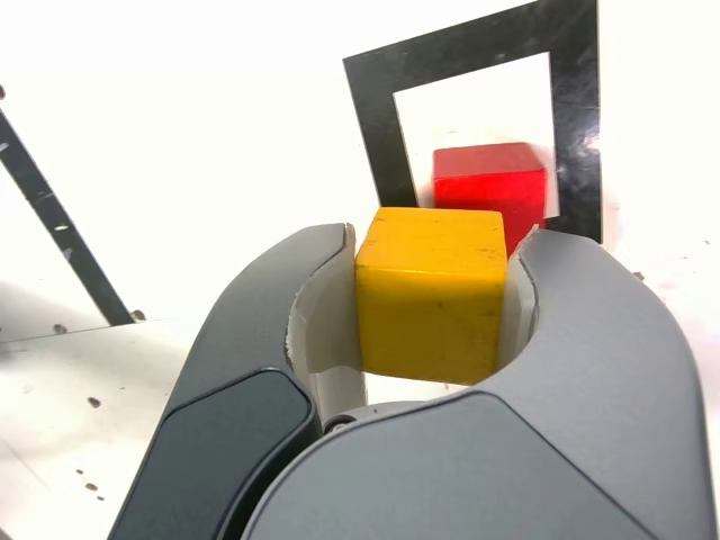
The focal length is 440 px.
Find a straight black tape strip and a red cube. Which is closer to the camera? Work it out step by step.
Straight black tape strip: pixel (55, 228), depth ~ 24.7 cm
Red cube: pixel (491, 188), depth ~ 16.0 cm
Depths: 16.0 < 24.7
Answer: red cube
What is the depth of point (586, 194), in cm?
19.3
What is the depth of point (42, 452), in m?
0.365
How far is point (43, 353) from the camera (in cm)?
30.2
